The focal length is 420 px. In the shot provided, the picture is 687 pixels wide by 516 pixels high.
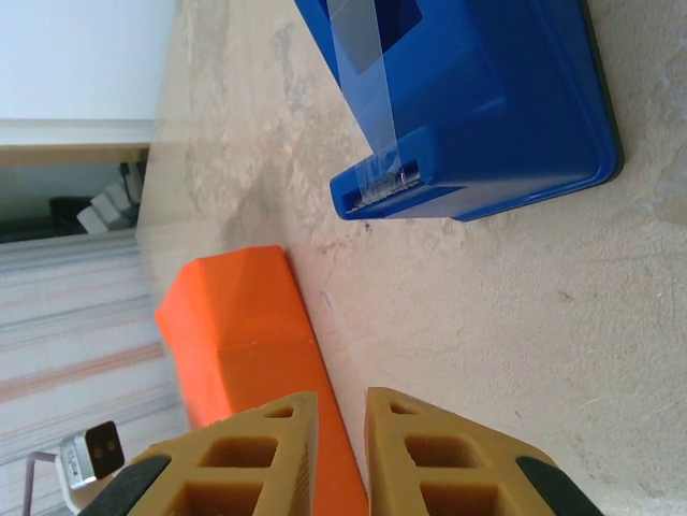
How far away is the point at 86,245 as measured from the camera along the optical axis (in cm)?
85.2

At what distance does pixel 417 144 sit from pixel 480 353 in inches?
4.42

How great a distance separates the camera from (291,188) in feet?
0.942

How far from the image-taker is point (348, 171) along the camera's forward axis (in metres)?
0.117

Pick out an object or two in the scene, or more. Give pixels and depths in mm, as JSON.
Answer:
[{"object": "blue tape dispenser", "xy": [483, 106], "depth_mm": 103}]

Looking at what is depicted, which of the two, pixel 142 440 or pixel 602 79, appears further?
pixel 142 440

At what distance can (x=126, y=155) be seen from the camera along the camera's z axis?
0.758 m

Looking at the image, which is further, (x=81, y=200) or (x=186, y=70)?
(x=81, y=200)

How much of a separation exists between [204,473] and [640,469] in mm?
138

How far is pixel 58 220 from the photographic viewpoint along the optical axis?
11.318 feet

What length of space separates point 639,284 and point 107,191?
10.513 feet

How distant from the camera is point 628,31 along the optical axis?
0.113 metres

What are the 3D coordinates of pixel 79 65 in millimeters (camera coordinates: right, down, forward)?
(-342, -247, 535)

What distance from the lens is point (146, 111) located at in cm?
66.5

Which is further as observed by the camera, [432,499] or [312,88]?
[312,88]

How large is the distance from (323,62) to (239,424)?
0.685ft

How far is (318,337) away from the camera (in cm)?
29.0

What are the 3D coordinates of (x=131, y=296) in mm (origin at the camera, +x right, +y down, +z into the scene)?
(-443, 81, 864)
